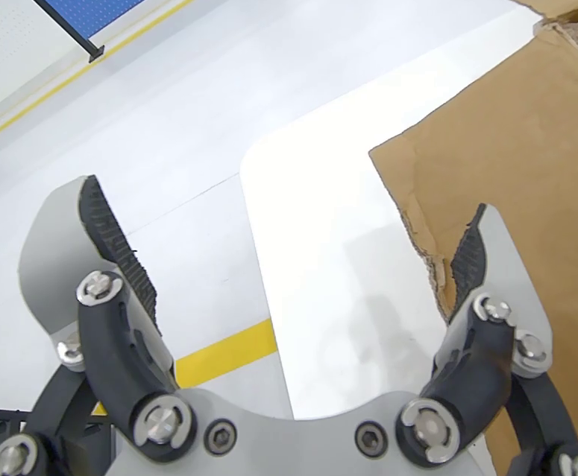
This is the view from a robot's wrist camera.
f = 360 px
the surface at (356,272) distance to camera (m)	0.354
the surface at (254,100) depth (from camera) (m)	1.496
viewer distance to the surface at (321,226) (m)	0.394
